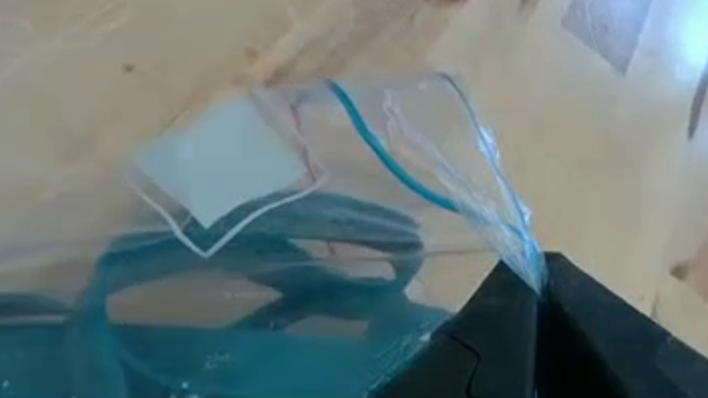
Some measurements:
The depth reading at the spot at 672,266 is 10.3 inches.
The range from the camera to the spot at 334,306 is 7.7 inches.
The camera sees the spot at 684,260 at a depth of 10.6 inches.
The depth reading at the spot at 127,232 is 7.3 inches.
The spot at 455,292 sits 8.4 inches from the camera.
